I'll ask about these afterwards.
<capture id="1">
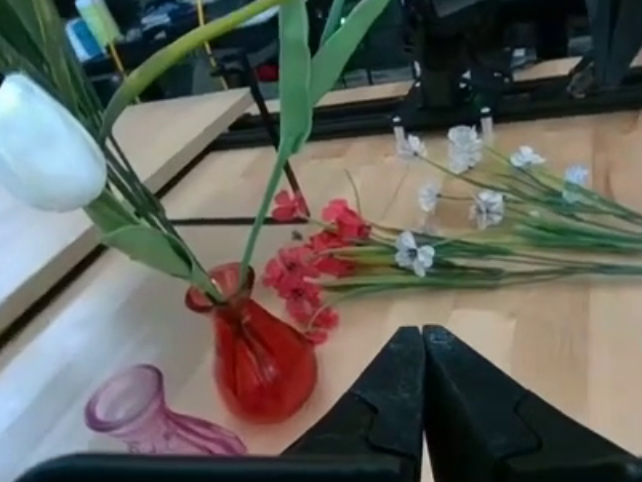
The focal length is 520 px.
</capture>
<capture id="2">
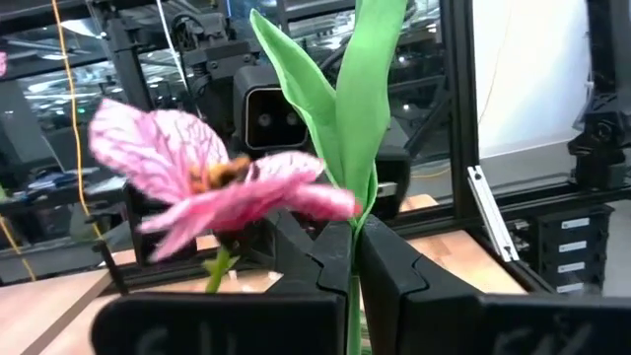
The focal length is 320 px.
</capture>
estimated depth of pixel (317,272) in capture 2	6.8 centimetres
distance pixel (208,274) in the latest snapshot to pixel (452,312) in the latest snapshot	58.7 centimetres
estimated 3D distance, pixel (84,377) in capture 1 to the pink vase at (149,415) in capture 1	25.7 centimetres
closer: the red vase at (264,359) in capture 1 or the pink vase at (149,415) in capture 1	The pink vase
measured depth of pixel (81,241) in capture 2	281.8 centimetres
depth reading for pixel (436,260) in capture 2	48.7 centimetres
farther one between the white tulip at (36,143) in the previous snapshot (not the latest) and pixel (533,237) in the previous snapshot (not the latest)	Pixel (533,237) in the previous snapshot (not the latest)
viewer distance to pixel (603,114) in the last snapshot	50.7 centimetres
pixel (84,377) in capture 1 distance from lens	45.9 centimetres
